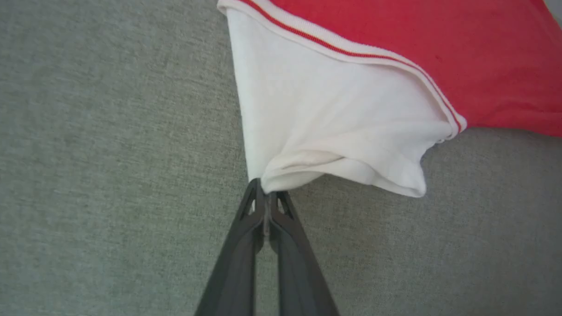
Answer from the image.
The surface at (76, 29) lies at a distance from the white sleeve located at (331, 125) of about 13.3 cm.
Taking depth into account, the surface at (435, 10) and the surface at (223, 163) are 17.3 cm apart.
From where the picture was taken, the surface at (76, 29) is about 9.8 cm away.
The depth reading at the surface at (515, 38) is 17.0 cm.
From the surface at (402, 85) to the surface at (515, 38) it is 12.7 cm.
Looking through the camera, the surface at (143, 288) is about 10.7 cm away.
